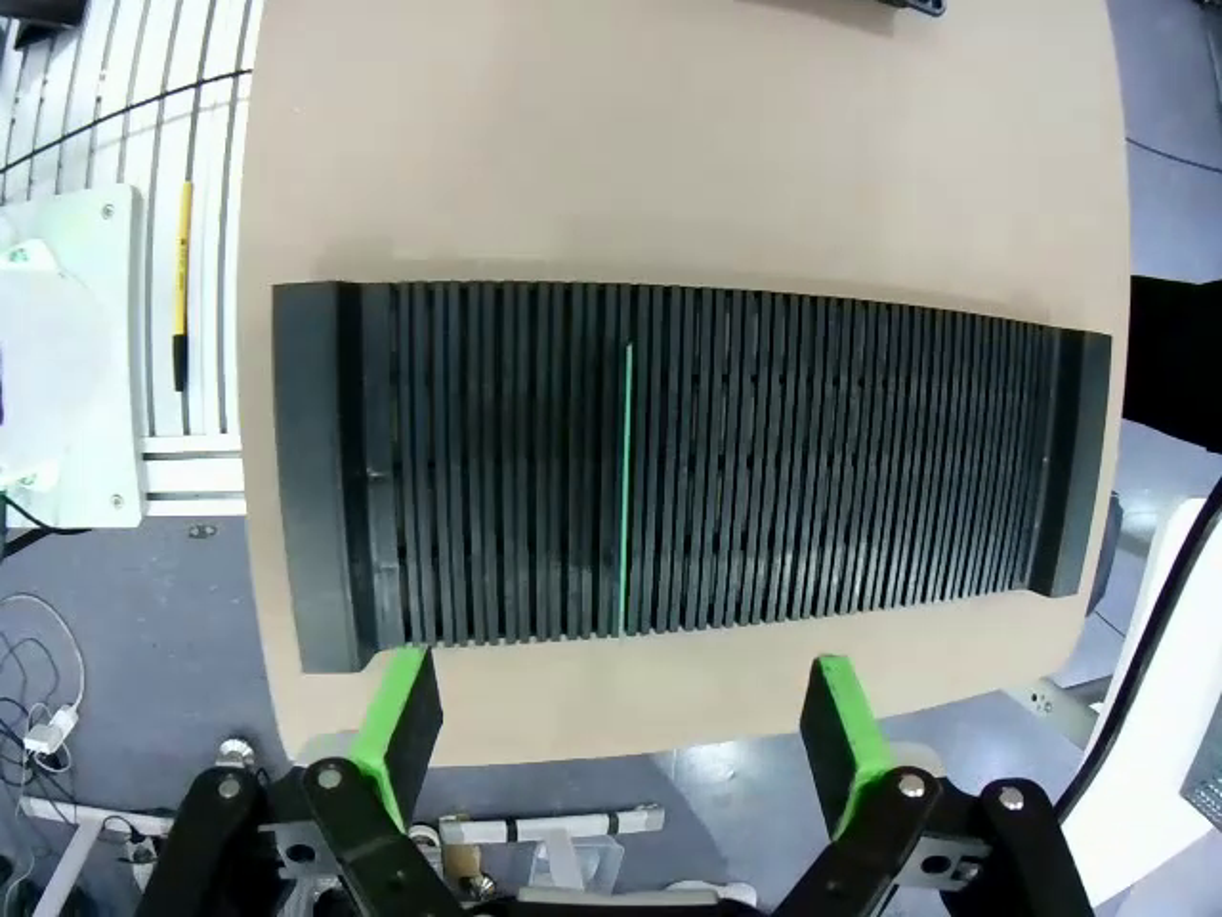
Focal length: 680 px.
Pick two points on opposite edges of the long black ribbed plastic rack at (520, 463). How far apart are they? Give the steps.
Physical size ≈ 17.7 cm
Edge pixels: (690, 289), (695, 627)
Apparent size = √((695 - 690)² + (627 - 289)²) = 338 px
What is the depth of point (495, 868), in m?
1.459
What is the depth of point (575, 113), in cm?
30.6
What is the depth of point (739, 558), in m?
0.355
